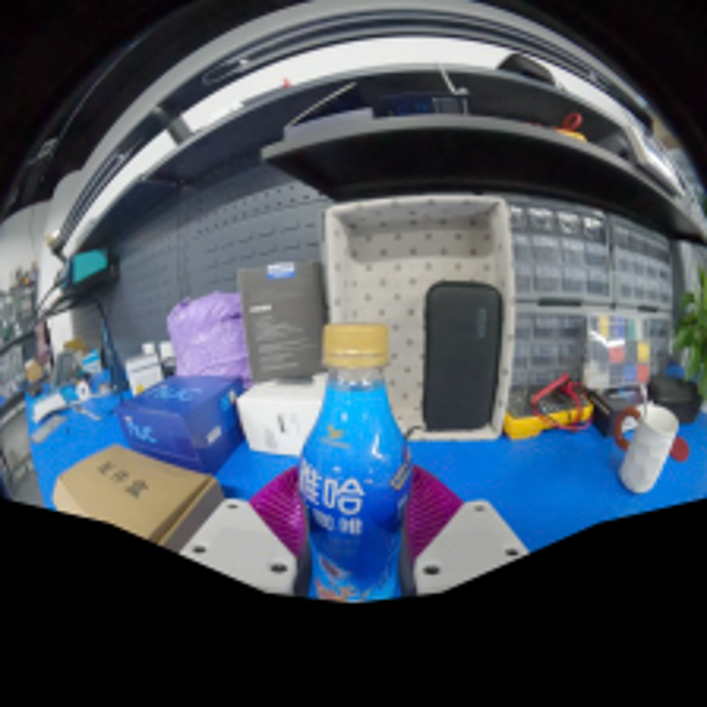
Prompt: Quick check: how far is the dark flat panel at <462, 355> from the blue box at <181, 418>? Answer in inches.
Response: Roughly 15.1 inches.

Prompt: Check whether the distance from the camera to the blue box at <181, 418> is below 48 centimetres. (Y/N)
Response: Y

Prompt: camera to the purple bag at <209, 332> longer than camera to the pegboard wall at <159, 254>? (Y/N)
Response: N

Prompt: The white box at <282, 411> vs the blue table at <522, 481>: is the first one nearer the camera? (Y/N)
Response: N

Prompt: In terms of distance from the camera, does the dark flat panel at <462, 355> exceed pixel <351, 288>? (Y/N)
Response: N

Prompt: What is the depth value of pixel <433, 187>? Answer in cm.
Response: Depth: 49.6 centimetres.

